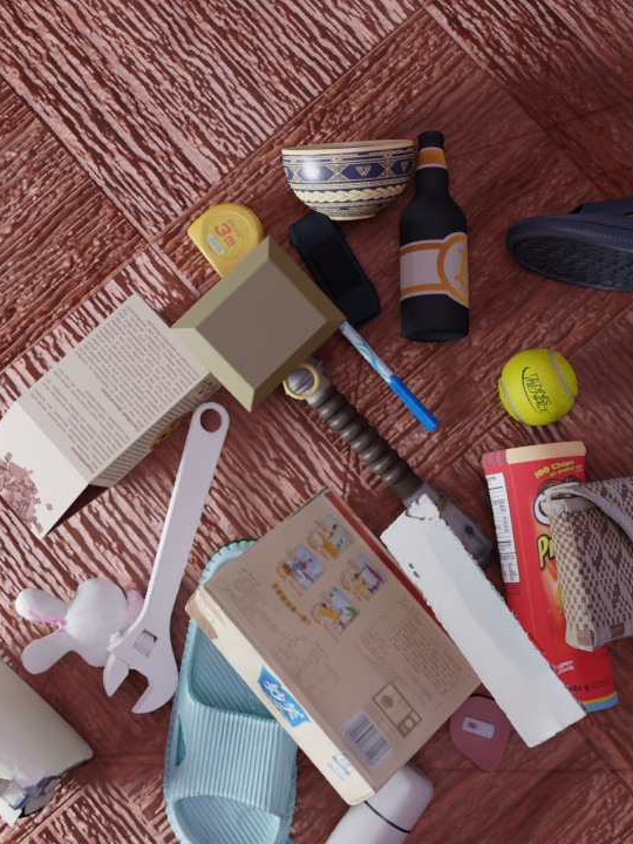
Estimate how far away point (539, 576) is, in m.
0.846
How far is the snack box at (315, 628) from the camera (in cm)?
87.2
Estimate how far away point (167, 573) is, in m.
0.920
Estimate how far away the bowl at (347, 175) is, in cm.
92.9
